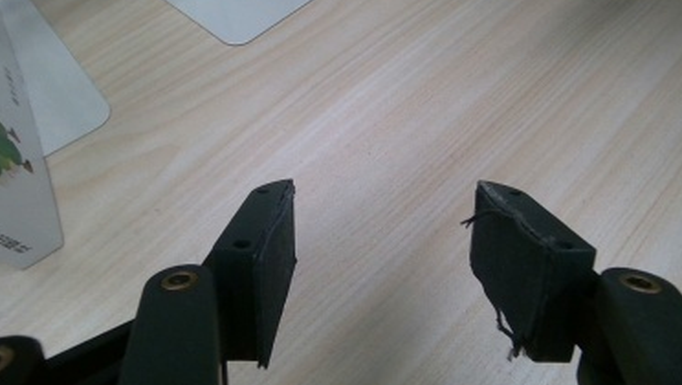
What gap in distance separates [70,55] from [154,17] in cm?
4.7

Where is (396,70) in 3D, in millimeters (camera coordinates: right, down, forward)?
(28, -60, 196)

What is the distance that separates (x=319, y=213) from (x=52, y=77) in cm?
15.4

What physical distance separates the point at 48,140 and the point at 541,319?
0.674 feet

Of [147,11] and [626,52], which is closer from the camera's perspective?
[626,52]

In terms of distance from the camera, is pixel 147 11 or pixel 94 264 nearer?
pixel 94 264

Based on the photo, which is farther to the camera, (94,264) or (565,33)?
(565,33)

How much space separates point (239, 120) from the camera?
0.601 feet

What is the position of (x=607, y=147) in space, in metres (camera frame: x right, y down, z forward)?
(0.118, -0.020, 0.171)

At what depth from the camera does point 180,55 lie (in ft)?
0.669

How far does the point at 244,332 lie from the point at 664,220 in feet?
0.549

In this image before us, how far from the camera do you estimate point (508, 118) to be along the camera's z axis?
180 mm

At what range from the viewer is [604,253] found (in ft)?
0.486

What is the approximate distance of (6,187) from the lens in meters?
0.140

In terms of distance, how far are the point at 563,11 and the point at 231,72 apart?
182mm

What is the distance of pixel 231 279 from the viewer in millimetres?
75

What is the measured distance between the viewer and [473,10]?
216 mm

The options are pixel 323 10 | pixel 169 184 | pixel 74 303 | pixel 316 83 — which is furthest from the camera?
pixel 323 10

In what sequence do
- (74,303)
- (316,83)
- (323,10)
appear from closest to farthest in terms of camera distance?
(74,303)
(316,83)
(323,10)

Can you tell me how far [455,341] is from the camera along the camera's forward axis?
135 mm

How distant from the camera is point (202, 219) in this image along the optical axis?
0.160 metres

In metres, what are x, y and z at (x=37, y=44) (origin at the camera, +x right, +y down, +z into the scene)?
(-0.158, -0.077, 0.210)

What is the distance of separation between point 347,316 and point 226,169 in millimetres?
80
